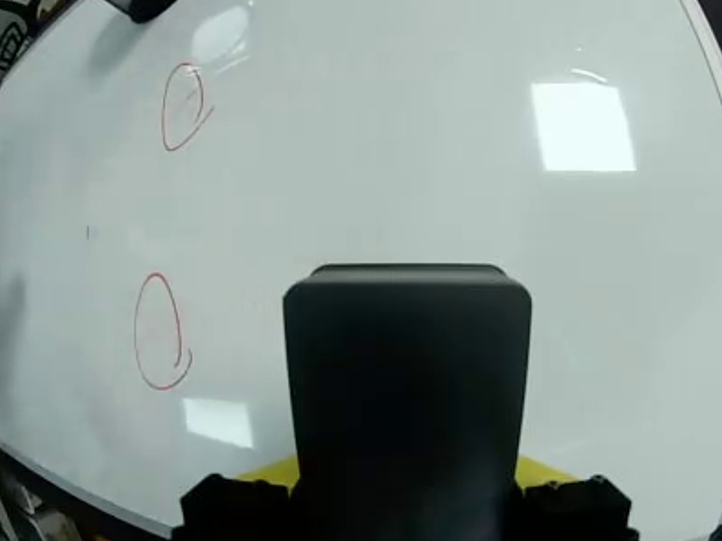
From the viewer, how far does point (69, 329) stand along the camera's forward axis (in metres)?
0.251

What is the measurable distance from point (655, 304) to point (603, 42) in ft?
0.478

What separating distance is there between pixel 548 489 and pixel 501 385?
0.031m

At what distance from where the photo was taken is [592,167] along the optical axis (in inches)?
6.11

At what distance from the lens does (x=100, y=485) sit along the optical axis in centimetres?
24.5

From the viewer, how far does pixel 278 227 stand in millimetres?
197

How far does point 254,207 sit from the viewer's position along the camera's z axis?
0.660ft

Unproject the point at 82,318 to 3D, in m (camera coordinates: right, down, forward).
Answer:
(-0.224, 0.030, 0.245)

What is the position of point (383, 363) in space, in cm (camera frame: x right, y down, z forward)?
(0.4, 1.8, 7.0)

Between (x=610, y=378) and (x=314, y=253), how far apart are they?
0.522 ft

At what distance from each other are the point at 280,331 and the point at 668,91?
0.829ft

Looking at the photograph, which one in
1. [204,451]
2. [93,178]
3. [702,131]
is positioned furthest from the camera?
[93,178]

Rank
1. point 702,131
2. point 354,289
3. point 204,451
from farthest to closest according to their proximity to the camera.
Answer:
point 204,451 > point 702,131 > point 354,289

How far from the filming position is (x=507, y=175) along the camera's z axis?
0.167 m

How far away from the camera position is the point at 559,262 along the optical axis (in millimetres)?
159

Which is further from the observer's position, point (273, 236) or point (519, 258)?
point (273, 236)

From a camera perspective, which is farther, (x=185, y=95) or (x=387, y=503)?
(x=185, y=95)

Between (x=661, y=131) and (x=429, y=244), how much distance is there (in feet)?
0.464

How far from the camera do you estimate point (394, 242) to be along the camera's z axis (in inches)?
7.09

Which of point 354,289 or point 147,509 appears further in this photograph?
point 147,509

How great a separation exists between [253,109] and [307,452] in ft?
0.637

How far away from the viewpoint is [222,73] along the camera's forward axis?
0.214 meters

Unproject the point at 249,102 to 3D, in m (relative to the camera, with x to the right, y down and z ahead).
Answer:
(-0.067, -0.101, 0.206)
